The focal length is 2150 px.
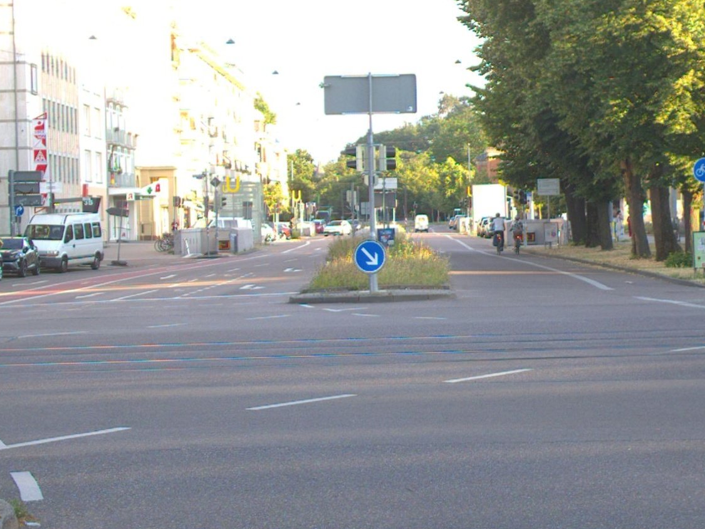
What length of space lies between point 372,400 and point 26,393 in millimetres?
3371

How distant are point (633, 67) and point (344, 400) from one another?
42990 millimetres

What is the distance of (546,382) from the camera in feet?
64.7

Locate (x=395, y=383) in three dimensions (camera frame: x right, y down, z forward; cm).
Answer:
(39, 109, 1982)

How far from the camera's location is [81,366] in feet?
76.5

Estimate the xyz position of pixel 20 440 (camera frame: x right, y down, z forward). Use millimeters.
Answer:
(-2425, 1277, 15807)

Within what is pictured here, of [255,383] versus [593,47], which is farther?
[593,47]

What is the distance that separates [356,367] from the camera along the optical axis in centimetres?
2208

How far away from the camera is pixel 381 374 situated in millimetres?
20934

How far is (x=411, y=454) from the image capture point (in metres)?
14.2

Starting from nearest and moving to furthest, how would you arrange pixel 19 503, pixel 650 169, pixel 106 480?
pixel 19 503 < pixel 106 480 < pixel 650 169

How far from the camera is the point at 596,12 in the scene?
61748 millimetres

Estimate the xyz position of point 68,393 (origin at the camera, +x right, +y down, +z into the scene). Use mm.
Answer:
(-2556, 1150, 19416)

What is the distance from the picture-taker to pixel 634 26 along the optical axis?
193ft

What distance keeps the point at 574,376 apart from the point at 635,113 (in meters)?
39.5

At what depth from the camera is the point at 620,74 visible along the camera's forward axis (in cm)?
6274

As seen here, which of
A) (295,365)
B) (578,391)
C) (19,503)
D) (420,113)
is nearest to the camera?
(19,503)

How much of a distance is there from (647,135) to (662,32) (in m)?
4.04

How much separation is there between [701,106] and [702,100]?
3.64 feet

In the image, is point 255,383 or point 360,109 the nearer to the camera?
point 255,383

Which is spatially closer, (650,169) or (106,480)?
(106,480)

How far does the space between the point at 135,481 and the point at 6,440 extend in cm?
290

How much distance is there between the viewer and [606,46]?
5929 cm
